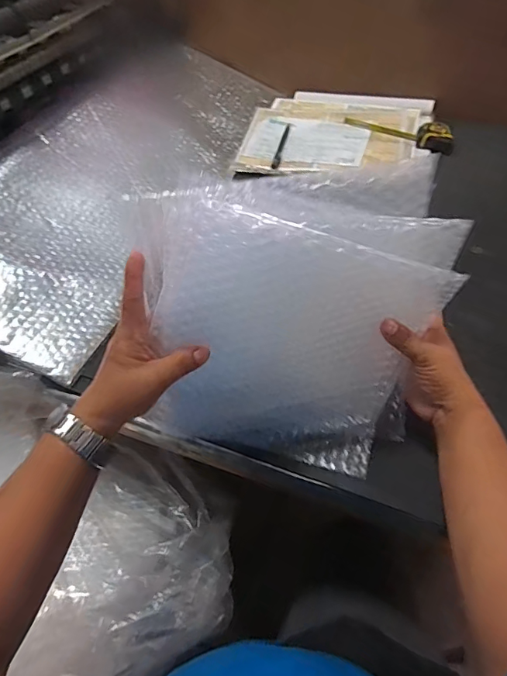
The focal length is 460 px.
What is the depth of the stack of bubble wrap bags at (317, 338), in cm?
41.5
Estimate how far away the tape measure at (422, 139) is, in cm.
86.4
